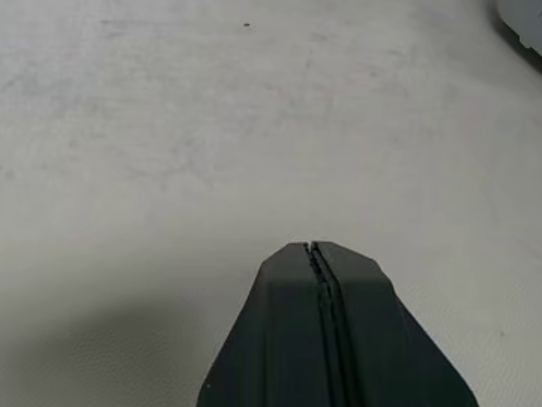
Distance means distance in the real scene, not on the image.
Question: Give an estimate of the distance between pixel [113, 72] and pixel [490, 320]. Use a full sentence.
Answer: The distance separating pixel [113, 72] and pixel [490, 320] is roughly 12.5 cm.

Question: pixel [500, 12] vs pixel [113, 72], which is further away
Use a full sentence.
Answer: Checking pixel [500, 12] against pixel [113, 72], the farther from the camera turns out to be pixel [500, 12].

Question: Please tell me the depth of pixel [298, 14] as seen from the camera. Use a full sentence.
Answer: By my estimate, pixel [298, 14] is 21.2 cm from the camera.

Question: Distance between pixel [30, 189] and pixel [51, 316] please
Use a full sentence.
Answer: The real-world distance between pixel [30, 189] and pixel [51, 316] is approximately 3.8 cm.

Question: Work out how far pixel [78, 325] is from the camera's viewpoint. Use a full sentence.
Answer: Pixel [78, 325] has a depth from the camera of 11.9 cm.

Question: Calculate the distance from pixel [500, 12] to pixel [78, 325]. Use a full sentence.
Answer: A straight line from pixel [500, 12] to pixel [78, 325] would be 18.8 cm long.

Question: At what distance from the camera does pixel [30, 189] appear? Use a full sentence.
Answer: The depth of pixel [30, 189] is 14.4 cm.

